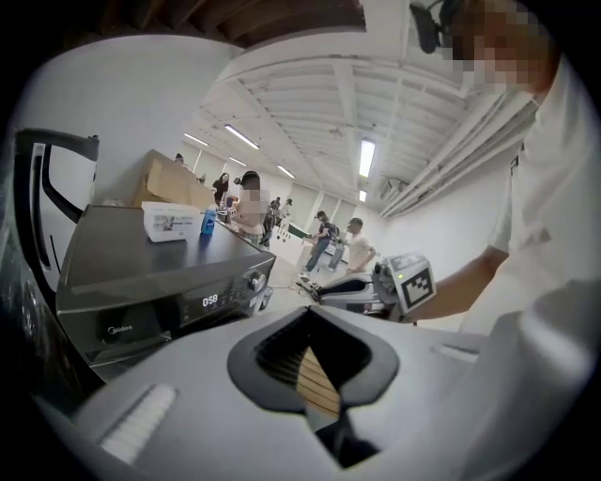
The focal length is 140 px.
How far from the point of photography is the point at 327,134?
233.8 cm

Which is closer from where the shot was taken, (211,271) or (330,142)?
(211,271)

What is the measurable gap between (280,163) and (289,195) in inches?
46.36

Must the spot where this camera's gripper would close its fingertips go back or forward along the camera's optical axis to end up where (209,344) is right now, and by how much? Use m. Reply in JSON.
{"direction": "back", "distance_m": 0.055}

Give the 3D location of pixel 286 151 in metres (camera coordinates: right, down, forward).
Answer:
(-0.484, -2.528, 3.707)

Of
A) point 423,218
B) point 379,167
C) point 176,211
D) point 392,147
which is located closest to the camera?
point 176,211

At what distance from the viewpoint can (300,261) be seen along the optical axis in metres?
3.617

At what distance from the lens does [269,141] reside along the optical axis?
3.424 metres

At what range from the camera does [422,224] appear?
2.175 metres

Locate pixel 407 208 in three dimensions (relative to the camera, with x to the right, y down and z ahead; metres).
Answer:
(2.803, -0.830, 3.286)

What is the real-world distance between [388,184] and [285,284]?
3199 millimetres

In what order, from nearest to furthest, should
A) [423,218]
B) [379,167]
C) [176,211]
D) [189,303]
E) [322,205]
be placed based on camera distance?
[189,303], [176,211], [423,218], [379,167], [322,205]

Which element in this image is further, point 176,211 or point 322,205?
point 322,205

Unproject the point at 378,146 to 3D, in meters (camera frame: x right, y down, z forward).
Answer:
(1.159, -1.429, 1.795)

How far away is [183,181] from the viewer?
79.9 cm

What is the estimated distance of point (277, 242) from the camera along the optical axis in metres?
3.788

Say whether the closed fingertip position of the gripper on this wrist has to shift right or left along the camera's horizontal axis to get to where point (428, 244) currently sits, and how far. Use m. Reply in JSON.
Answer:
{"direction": "right", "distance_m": 1.846}

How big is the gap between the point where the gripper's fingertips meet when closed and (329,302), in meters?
0.135

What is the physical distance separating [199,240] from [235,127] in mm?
4318

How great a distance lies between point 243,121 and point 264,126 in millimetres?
593

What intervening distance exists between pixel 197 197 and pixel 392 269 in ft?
3.937

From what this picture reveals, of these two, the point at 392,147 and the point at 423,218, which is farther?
the point at 423,218

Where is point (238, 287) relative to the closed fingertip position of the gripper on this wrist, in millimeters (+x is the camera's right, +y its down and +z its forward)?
(-194, 86, 265)

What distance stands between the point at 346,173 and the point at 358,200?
1.295 meters

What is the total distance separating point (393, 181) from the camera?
2732 millimetres

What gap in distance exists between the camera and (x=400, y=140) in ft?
5.130

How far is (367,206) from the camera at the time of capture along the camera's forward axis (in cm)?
468.3
